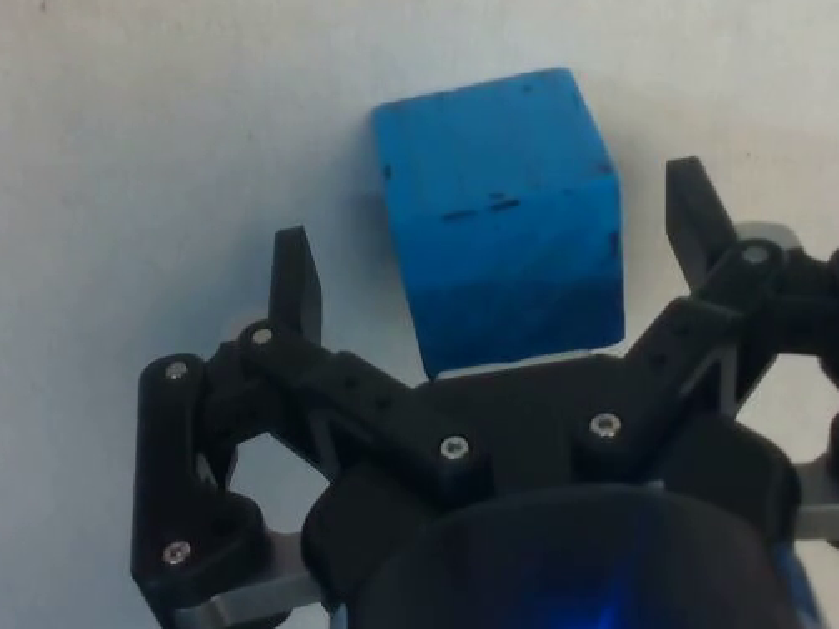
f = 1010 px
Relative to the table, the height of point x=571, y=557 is 161 mm.
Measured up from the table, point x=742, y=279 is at 97 mm.
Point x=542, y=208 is 51 mm above the table.
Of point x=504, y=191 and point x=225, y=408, point x=225, y=408 is higher.
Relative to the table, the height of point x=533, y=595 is 165 mm.
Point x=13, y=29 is 0 mm above the table.
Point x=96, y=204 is 0 mm above the table.
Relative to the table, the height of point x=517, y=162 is 38 mm.
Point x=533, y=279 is 52 mm above the table.
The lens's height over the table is 228 mm.
